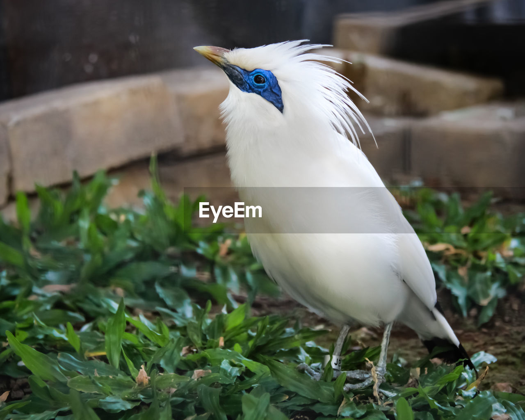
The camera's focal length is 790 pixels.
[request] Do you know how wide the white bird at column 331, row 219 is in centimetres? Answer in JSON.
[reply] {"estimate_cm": 7.8}
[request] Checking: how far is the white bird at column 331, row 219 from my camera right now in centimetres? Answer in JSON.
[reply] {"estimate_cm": 42.7}
